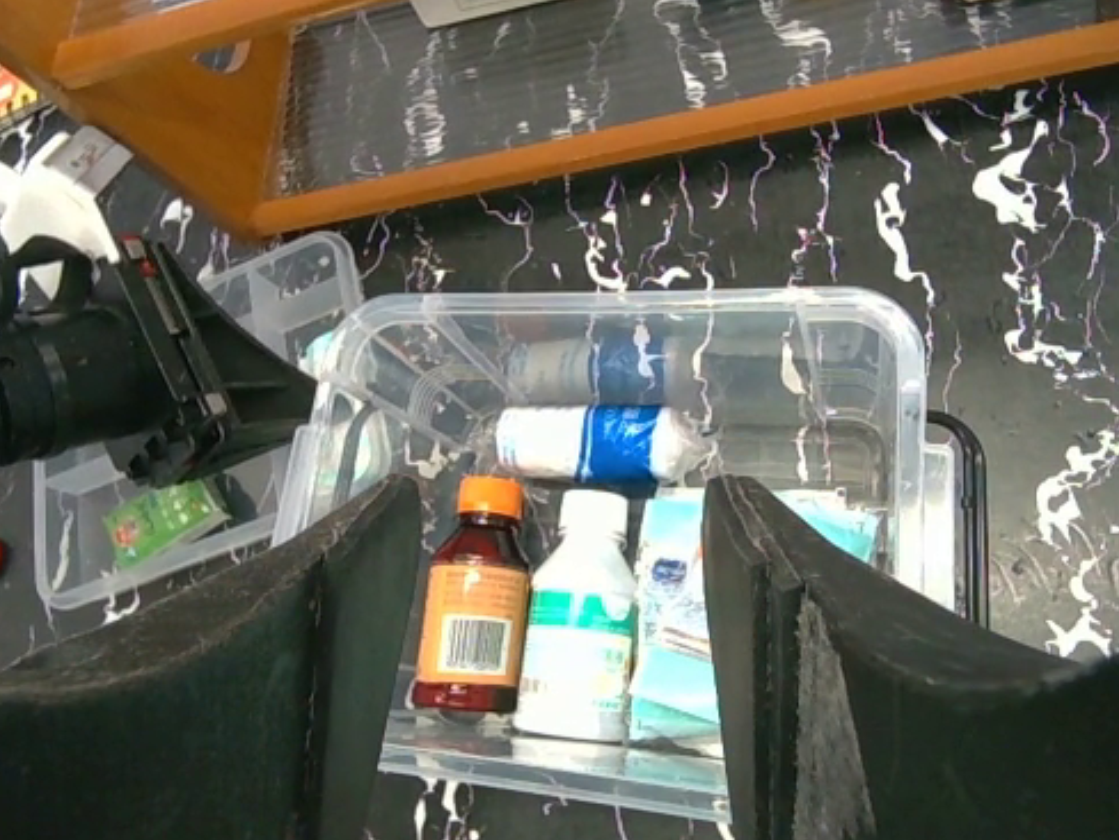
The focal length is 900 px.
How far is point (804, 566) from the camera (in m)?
0.100
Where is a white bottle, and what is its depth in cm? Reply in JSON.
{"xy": [584, 600], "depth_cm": 36.1}
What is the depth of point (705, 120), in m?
0.447
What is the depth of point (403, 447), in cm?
38.7
